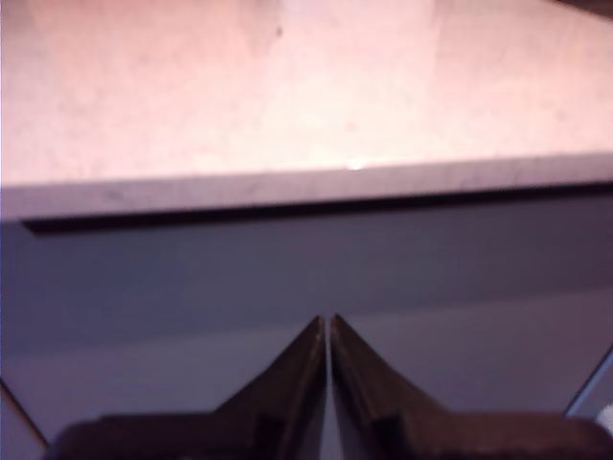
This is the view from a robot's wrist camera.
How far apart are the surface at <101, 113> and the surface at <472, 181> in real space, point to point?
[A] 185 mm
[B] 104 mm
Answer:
A
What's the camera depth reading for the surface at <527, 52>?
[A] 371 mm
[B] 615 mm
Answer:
A
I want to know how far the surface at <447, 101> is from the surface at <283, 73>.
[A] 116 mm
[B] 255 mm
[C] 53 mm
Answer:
A
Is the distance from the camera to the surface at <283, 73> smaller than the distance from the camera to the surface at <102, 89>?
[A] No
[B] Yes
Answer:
A
